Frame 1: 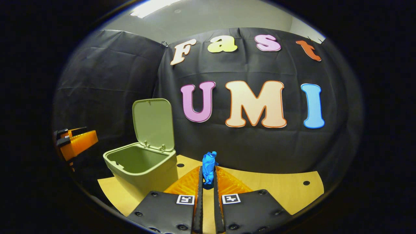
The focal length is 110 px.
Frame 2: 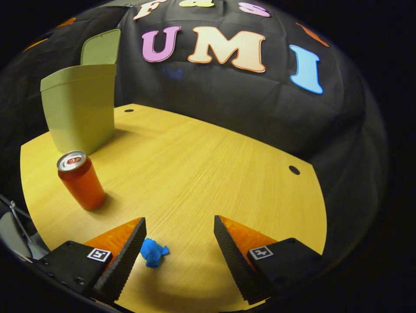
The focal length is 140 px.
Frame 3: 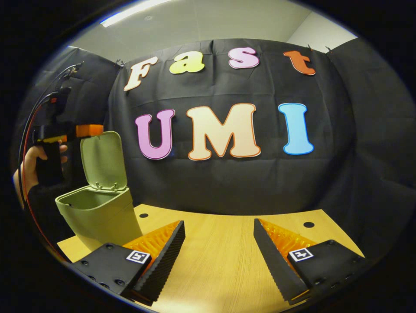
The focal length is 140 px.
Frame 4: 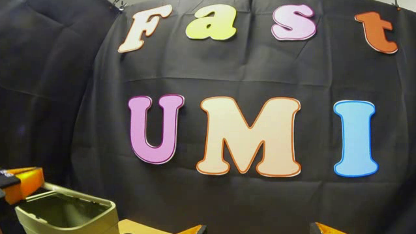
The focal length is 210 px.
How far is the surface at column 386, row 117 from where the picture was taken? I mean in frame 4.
About 567 mm from the camera.
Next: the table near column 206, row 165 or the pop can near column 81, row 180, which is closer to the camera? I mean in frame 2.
That's the pop can.
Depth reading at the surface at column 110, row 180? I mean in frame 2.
It's 254 mm away.
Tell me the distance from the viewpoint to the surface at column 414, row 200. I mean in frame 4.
Approximately 458 mm.
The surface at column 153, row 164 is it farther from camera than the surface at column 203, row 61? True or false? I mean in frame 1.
false
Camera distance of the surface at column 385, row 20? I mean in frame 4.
Maybe 660 mm.
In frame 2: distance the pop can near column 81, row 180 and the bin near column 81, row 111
Just about 222 mm.
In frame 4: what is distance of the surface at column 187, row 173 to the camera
Roughly 768 mm from the viewpoint.
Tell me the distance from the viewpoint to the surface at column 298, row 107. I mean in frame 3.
596 mm.
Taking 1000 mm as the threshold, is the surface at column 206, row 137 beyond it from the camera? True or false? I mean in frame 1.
false
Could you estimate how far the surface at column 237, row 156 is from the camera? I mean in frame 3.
677 mm.
